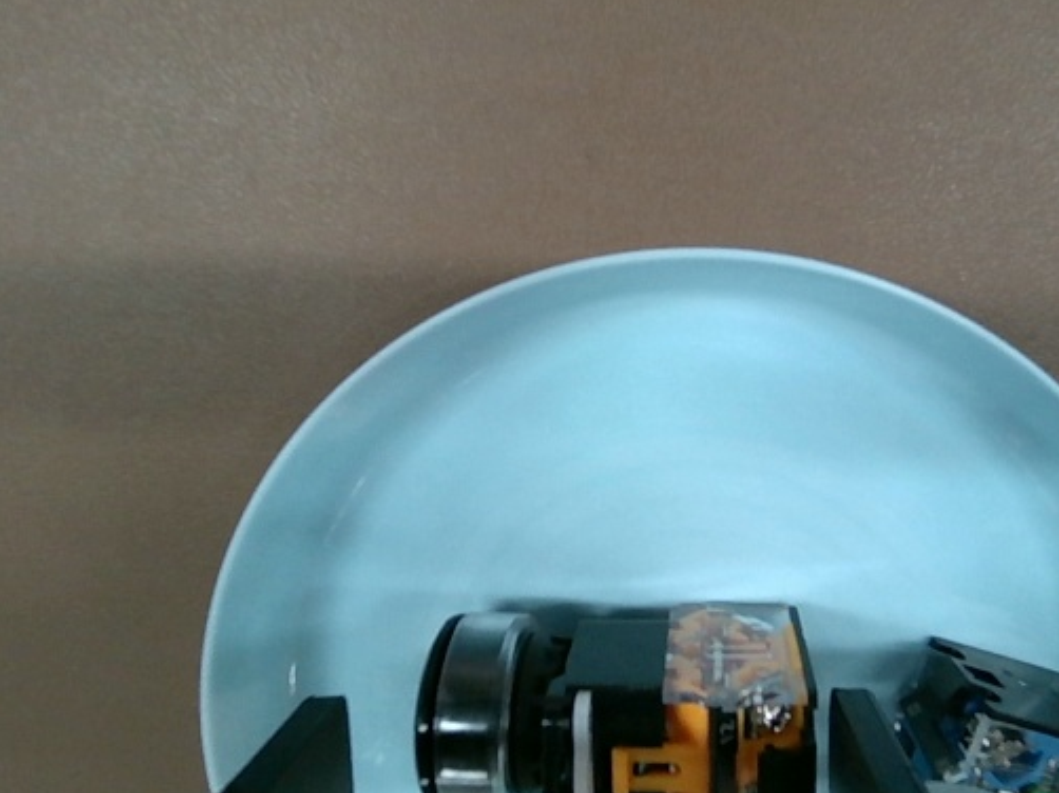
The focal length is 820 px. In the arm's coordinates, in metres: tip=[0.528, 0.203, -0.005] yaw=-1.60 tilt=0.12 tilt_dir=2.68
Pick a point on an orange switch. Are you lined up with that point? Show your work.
Orange switch: pixel (629, 735)
Spot straight below the gripper: (594, 710)
Error right in the image: about 0.010 m
Error up in the image: about 0.015 m (measured in the arm's xy plane; from this camera angle, the point appears below the landing spot)
Image right, in the arm's axes = (cos(yaw), sin(yaw)) = (cos(-1.60), sin(-1.60)) = (-0.029, -1.000)
Image up, in the arm's axes = (-sin(yaw), cos(yaw)) = (1.000, -0.029)
Move = error right * image right + error up * image up = 0.010 * (-0.029, -1.000) + 0.015 * (1.000, -0.029) = (0.015, -0.010) m
Target = tip + move = (0.528, 0.203) + (0.015, -0.010) = (0.543, 0.193) m
Distance to move = sqrt(0.015^2 + (-0.010)^2) = 0.018 m
Lined up (within 0.02 m)? 0.018 < 0.02, so yes
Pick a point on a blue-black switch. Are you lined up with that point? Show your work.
Blue-black switch: pixel (1022, 758)
Spot straight below the gripper: (594, 710)
Error right in the image: about 0.076 m
Error up in the image: about 0.005 m (measured in the arm's xy plane; from this camera angle, the point appears below the landing spot)
Image right, in the arm's axes = (cos(yaw), sin(yaw)) = (cos(-1.60), sin(-1.60)) = (-0.029, -1.000)
Image up, in the arm's axes = (-sin(yaw), cos(yaw)) = (1.000, -0.029)
Move = error right * image right + error up * image up = 0.076 * (-0.029, -1.000) + 0.005 * (1.000, -0.029) = (0.003, -0.076) m
Target = tip + move = (0.528, 0.203) + (0.003, -0.076) = (0.531, 0.127) m
Distance to move = sqrt(0.003^2 + (-0.076)^2) = 0.076 m
Lined up (within 0.02 m)? 0.076 >= 0.02, so no
